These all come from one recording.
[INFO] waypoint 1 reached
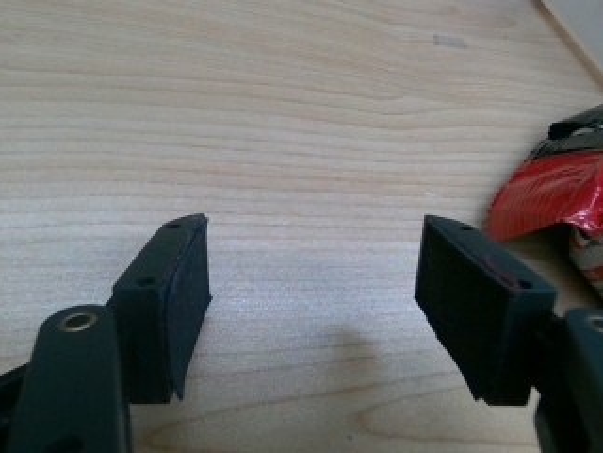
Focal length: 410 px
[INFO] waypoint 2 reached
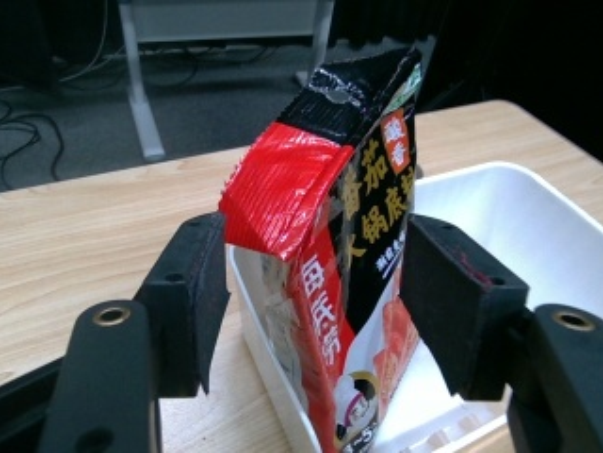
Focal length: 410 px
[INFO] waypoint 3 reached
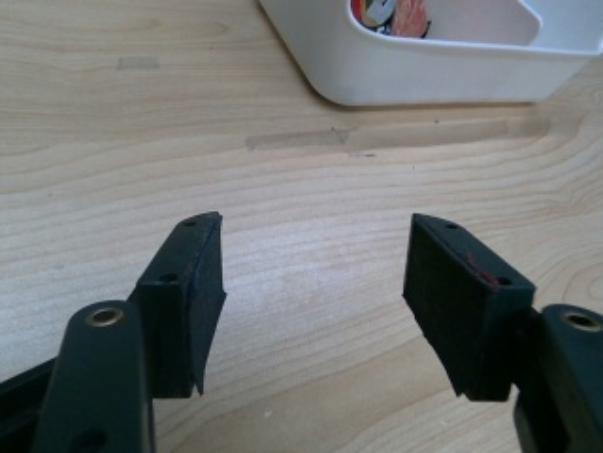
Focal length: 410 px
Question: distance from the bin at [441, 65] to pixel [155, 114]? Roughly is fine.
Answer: ~16 centimetres

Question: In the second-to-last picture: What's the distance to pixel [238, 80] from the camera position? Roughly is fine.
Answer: ~180 centimetres

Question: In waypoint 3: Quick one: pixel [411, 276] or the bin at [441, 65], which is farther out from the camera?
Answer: the bin at [441, 65]

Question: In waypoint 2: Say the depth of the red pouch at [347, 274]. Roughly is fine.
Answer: ~20 centimetres

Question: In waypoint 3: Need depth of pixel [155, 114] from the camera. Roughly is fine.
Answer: ~19 centimetres

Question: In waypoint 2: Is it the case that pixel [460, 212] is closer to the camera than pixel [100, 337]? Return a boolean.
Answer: false

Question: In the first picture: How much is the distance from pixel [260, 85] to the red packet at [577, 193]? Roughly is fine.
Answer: ~12 centimetres

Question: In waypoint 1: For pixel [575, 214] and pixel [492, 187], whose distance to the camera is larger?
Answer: pixel [492, 187]

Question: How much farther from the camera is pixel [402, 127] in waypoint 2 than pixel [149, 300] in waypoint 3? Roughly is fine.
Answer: 15 centimetres

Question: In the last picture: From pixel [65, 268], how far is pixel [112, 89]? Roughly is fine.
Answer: ~10 centimetres

